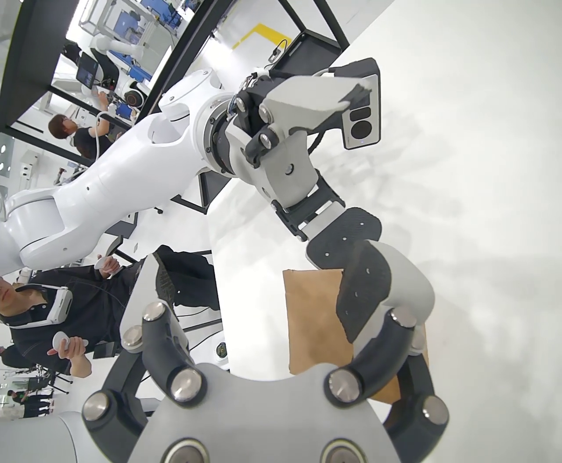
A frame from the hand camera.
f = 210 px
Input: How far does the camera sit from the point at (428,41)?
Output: 24.5 centimeters
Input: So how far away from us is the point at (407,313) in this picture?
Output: 7.0 centimeters
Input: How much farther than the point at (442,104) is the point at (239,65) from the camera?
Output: 186.7 centimeters
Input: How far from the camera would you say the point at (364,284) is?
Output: 8.4 centimeters
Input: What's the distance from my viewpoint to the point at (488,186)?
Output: 17.3 centimeters
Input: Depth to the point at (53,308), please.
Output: 76.9 centimeters
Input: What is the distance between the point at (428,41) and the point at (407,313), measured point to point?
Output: 35.8 centimeters
